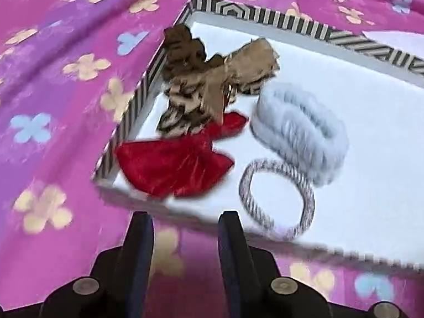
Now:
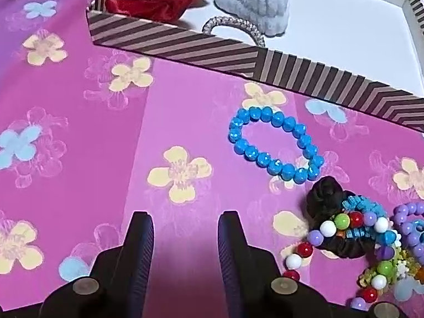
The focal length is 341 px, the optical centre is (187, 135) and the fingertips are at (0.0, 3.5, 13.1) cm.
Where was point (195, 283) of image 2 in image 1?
out of view
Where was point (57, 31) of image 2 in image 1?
[56, 180]
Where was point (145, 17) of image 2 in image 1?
[169, 191]
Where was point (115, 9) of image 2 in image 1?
[129, 168]
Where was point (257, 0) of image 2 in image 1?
[311, 153]
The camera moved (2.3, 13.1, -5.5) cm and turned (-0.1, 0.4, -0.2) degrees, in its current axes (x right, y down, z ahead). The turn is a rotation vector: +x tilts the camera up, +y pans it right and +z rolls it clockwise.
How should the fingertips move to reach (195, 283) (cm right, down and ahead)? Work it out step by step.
In image 1: out of view, so can't triangulate
Estimated depth ≈ 18.1 cm
Right of the camera ≈ 0.5 cm
Down from the camera ≈ 8.4 cm
Offset = (right, down, depth) − fingertips = (0.5, 8.4, 18.1) − (0.0, 3.5, 13.1) = (0.5, 4.9, 5.0) cm
Between the fingers? no
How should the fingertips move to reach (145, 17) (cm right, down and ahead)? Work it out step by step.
In image 1: (169, 191)
Lens distortion: small
With the camera's turn undone = (169, 191) rotated by (0.1, -0.4, 0.2) degrees = (166, 190)
Parallax in y = 190 − 17 = 173 px
Pixels from centre = 190 − 135 = 55 px
Depth = (focal length × move down − pixels from centre × move ahead) ÷ parallax = (341 × 13.1 − 55 × (-5.5)) ÷ 173 = (4467.1 − (-302.5)) ÷ 173 = 4769.6 ÷ 173 = 27.6 cm
Right of the camera ≈ -3.6 cm
Down from the camera ≈ -10.0 cm
Offset = (right, down, depth) − fingertips = (-3.6, -10.0, 27.6) − (0.0, 3.5, 13.1) = (-3.6, -13.5, 14.5) cm
Between the fingers? no
